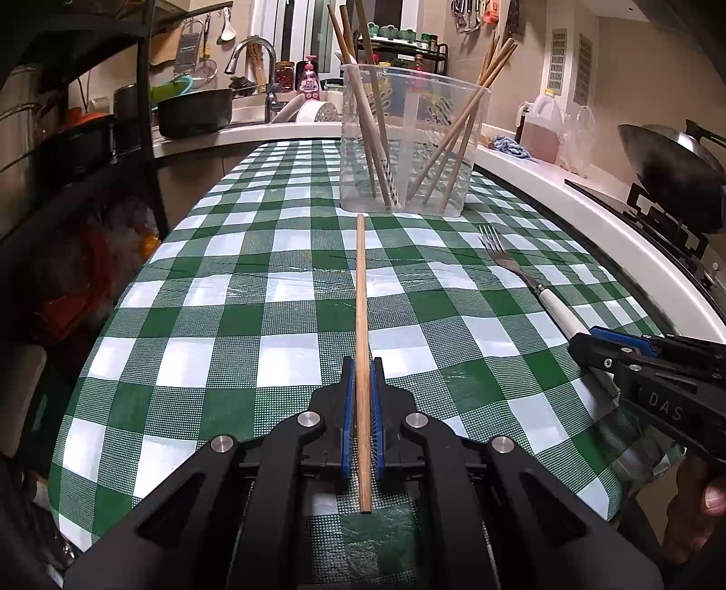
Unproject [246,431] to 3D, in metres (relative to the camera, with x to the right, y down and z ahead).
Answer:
(-0.050, 0.058, 0.101)

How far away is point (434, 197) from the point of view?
0.285 meters

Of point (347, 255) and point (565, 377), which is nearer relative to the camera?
point (565, 377)

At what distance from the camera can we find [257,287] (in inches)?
6.83

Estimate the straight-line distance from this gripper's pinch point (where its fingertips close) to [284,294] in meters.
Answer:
0.073

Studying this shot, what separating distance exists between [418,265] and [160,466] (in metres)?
0.205

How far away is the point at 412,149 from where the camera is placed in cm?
25.1

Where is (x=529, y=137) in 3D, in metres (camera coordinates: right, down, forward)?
(0.507, -0.483, 0.647)

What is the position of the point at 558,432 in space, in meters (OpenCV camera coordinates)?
(0.099, 0.069, 0.103)

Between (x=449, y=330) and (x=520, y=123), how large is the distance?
901mm

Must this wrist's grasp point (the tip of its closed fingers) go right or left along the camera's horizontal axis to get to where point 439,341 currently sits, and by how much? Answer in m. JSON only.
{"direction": "right", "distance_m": 0.042}

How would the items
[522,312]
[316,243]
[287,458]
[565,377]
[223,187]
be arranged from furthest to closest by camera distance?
[223,187], [316,243], [522,312], [565,377], [287,458]

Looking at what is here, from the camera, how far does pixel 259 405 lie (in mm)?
111

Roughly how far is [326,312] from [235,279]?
71 millimetres

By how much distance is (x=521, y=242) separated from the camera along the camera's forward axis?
263mm

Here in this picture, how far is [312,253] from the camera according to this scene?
21.0 centimetres

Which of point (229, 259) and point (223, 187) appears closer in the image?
point (229, 259)

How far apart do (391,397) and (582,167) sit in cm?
97.6

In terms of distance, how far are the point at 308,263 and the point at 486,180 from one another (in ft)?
1.440

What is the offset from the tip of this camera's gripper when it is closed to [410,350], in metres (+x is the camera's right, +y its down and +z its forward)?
(0.025, -0.006, 0.013)

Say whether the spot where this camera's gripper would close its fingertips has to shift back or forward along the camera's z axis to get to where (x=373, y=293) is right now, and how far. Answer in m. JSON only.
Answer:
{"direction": "forward", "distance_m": 0.048}

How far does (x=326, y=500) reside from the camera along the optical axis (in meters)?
0.082

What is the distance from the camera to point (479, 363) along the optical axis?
5.43 inches

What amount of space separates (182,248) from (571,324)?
0.314m

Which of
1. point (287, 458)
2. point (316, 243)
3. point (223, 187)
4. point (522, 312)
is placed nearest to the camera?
point (287, 458)

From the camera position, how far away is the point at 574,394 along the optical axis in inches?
4.77

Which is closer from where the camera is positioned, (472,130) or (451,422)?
(451,422)
